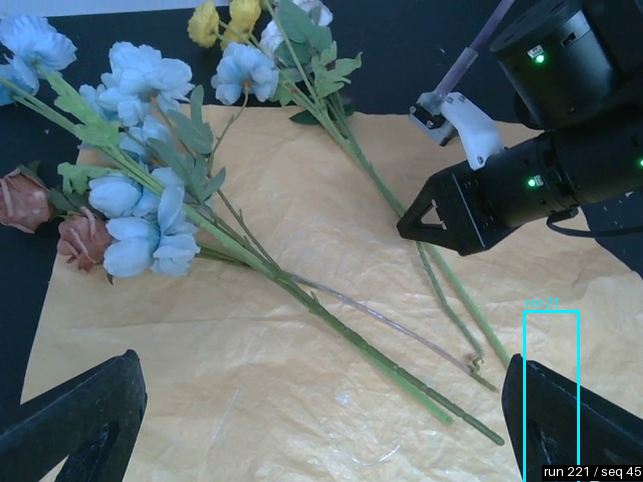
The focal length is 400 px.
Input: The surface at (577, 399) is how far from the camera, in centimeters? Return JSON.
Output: {"value_cm": 7.0}
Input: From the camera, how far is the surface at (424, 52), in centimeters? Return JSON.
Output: {"value_cm": 56.5}
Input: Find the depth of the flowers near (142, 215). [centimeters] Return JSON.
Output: {"value_cm": 31.7}
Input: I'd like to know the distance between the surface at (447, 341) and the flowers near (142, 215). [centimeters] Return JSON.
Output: {"value_cm": 28.1}
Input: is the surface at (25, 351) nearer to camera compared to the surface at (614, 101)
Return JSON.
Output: {"value": false}
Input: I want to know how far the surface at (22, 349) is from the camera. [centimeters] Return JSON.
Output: {"value_cm": 28.7}
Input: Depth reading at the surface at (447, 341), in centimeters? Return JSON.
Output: {"value_cm": 35.0}
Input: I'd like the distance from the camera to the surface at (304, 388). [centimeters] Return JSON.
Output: {"value_cm": 30.7}
